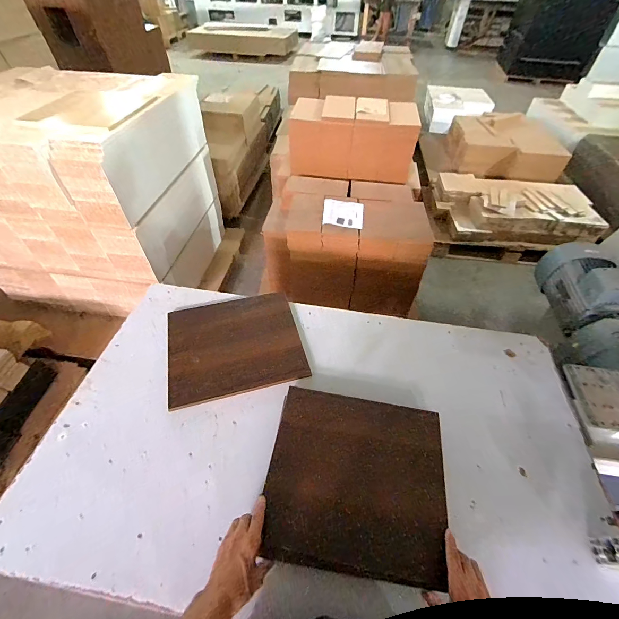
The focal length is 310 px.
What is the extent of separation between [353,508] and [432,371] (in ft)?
1.222

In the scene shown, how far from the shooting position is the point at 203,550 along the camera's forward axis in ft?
1.930

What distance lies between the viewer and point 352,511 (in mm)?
585

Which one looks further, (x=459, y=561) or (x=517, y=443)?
(x=517, y=443)

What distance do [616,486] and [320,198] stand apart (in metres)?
1.595

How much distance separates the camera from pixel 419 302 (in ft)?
7.266

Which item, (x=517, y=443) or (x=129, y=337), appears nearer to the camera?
(x=517, y=443)

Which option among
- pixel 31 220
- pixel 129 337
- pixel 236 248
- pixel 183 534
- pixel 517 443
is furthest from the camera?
pixel 236 248

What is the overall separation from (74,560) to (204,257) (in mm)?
1792

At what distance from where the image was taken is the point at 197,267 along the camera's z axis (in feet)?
6.568

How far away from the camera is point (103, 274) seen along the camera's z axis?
5.444 ft

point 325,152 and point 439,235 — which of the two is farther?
point 439,235

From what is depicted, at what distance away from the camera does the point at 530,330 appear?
2.065 m

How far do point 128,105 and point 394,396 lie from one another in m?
1.965

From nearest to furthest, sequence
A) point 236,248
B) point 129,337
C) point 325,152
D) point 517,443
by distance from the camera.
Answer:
point 517,443
point 129,337
point 325,152
point 236,248

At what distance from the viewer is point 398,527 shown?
559mm

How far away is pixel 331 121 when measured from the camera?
1729 millimetres

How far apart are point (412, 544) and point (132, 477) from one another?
57.3 cm

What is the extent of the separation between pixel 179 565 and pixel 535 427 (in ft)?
2.632

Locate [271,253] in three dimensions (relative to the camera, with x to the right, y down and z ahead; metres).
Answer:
(-0.214, -0.311, 1.713)

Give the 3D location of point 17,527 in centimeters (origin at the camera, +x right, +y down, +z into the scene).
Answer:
(-55.9, 41.8, 59.2)

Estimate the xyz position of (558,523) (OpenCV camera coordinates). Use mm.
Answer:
(493, 423, 612)

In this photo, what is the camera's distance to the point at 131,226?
1.353 meters
